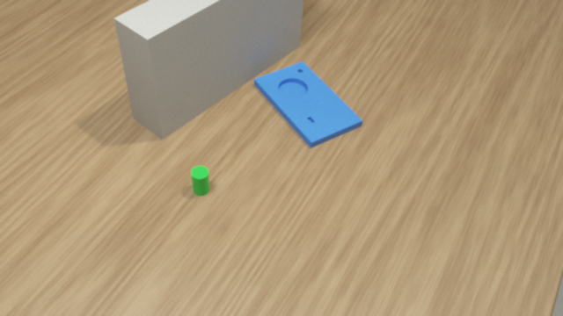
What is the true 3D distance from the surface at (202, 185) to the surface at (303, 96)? ~162 millimeters
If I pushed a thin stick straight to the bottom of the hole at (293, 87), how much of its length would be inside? ~6 millimeters
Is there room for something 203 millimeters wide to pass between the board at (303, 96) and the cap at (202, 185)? Nope
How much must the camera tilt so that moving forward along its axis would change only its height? ~43 degrees
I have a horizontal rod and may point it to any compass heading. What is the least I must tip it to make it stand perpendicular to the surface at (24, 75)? ~90 degrees
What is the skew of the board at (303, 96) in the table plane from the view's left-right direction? ~58 degrees
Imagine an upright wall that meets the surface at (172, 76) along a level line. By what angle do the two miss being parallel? ~0 degrees
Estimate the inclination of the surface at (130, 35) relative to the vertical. ~1 degree
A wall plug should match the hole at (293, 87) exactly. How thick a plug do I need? ~32 millimeters
